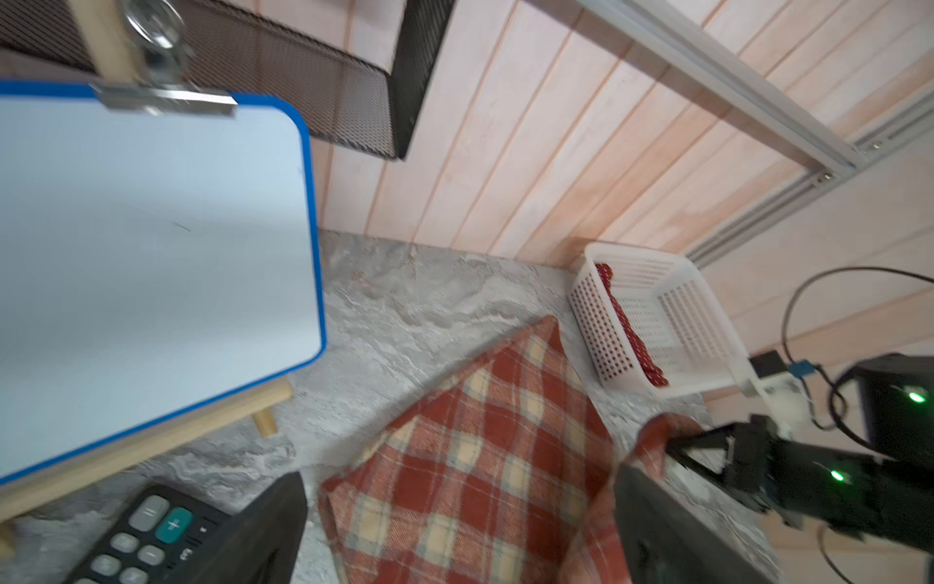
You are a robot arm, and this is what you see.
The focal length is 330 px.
The separation between the fingertips and the whiteboard @ <152, 227> measures 208 mm.
